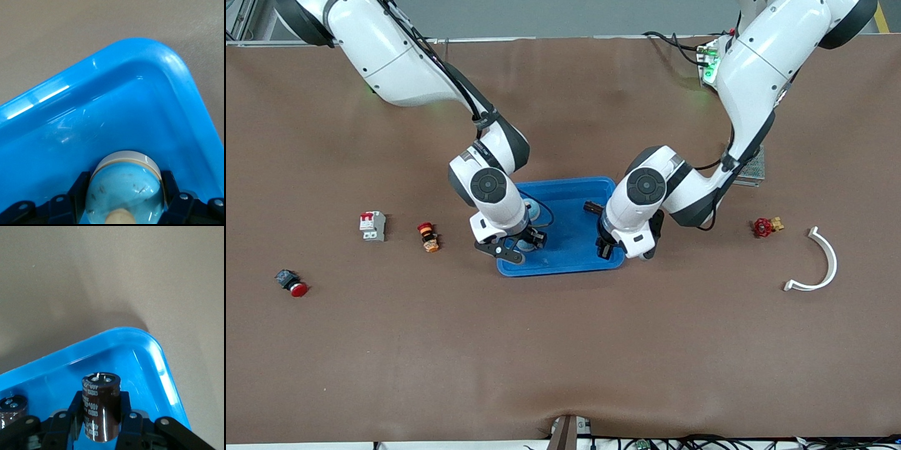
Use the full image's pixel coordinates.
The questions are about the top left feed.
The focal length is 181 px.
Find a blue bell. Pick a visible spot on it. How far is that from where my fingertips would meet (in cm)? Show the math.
Where the fingertips would meet: pixel (126, 178), depth ≈ 16.4 cm
Blue bell: pixel (125, 191), depth ≈ 11.6 cm
Forward = object depth − fingertip depth = 11.6 − 16.4 = -4.8 cm
Right of the fingertips ≈ 0.2 cm
Down from the fingertips ≈ -0.9 cm
Total distance = √(forward² + right² + down²) = √((-4.8)² + 0.2² + (-0.9)²) = 4.9 cm
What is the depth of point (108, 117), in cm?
15.0
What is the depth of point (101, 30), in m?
0.144
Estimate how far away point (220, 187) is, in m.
0.123
